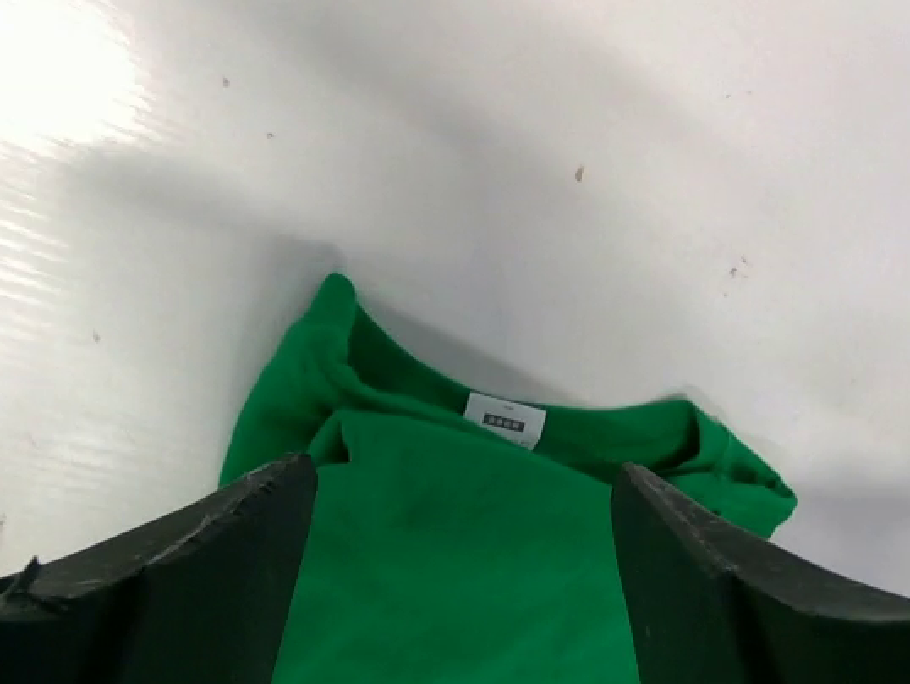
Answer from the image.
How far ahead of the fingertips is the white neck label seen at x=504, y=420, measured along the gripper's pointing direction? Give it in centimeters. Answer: 5.9 centimeters
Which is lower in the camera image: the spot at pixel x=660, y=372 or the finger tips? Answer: the finger tips
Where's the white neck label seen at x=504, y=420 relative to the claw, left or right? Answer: right
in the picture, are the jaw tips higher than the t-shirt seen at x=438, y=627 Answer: yes
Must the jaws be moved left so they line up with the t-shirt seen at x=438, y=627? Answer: yes
